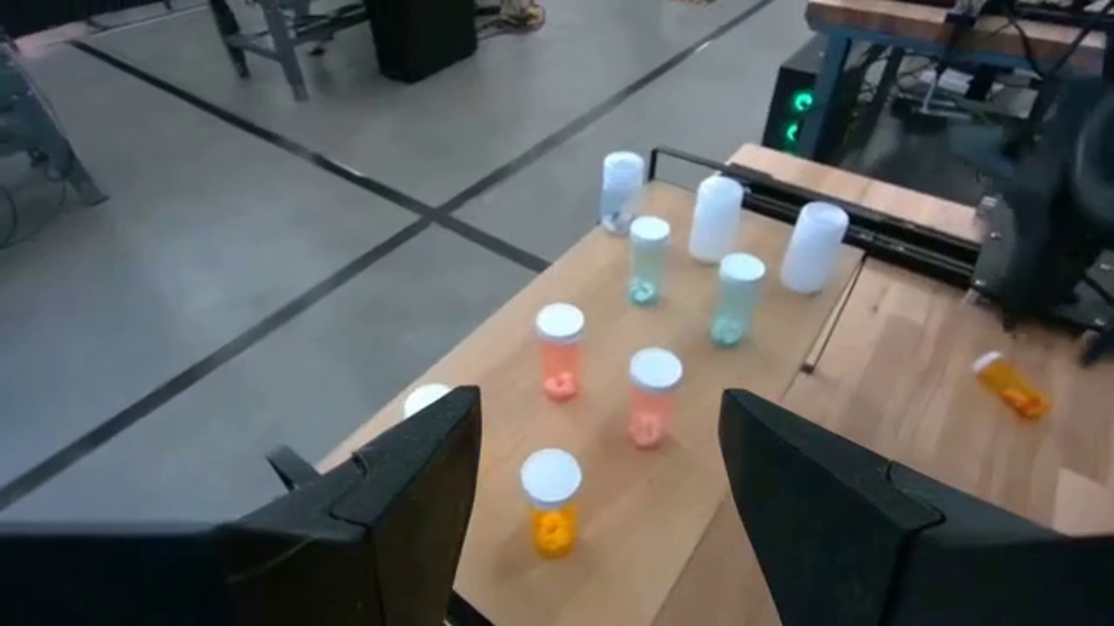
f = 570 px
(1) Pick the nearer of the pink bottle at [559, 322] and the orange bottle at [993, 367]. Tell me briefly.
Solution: Going with the pink bottle.
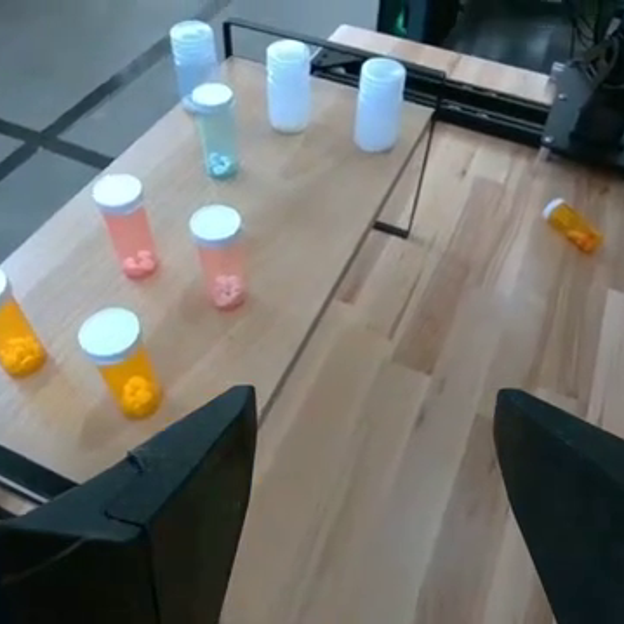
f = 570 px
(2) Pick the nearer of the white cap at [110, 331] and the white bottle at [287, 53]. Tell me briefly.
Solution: Going with the white cap.
